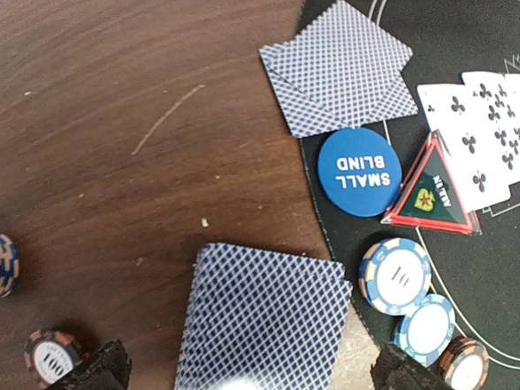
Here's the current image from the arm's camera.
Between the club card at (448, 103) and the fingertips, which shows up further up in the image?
the club card at (448, 103)

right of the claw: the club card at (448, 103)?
yep

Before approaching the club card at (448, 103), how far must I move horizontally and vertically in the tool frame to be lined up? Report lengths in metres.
right by 0.131 metres; up by 0.085 metres

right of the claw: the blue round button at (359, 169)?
yep

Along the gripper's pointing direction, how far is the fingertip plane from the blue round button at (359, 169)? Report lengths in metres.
about 0.081 metres

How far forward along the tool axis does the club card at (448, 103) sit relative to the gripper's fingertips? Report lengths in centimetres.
about 11.3 centimetres

